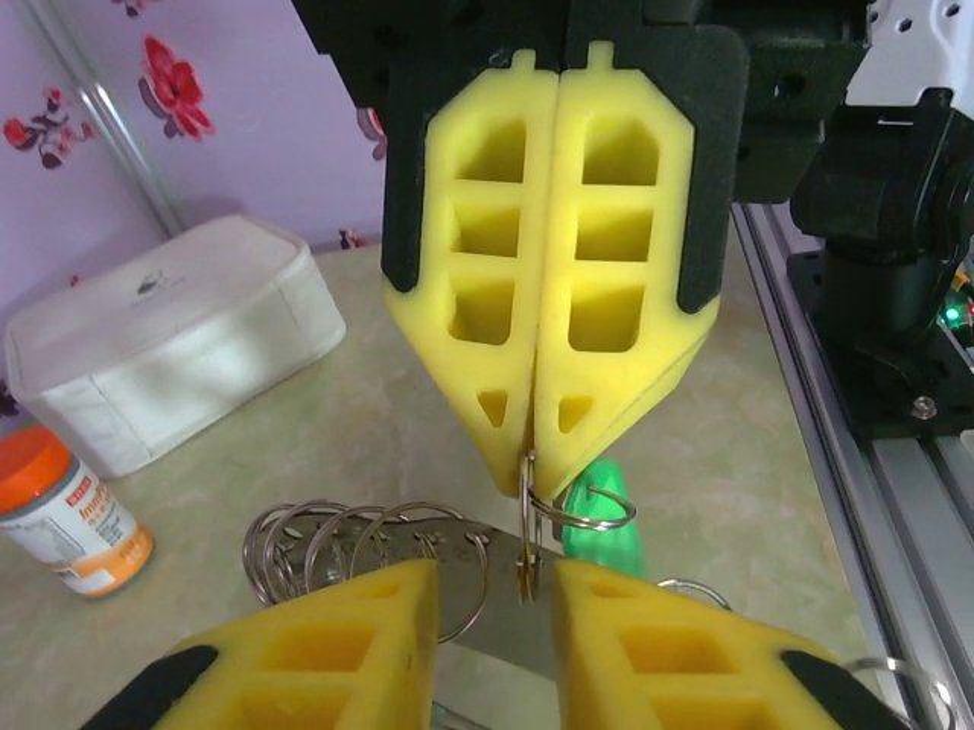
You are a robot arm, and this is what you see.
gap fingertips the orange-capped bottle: 35.6 cm.
